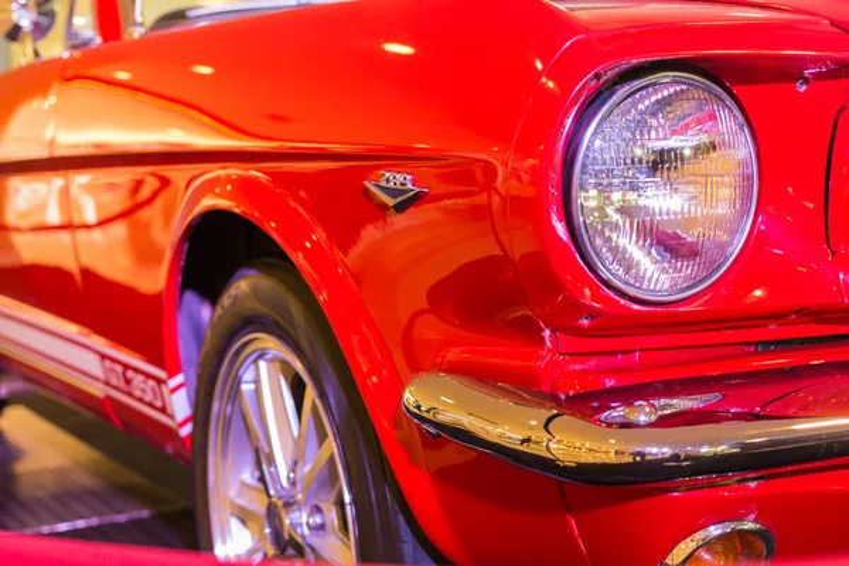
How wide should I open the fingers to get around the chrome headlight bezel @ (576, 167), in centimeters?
I'd say 18.6cm.
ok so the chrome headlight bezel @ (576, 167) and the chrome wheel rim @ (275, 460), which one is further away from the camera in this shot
The more distant is the chrome wheel rim.
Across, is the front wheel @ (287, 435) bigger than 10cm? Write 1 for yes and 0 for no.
1
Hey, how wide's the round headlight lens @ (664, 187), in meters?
Best guess: 0.192m.
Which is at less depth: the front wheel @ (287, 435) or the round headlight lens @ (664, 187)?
Looks like the round headlight lens.
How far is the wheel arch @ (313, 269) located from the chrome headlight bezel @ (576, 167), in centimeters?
~32.4cm
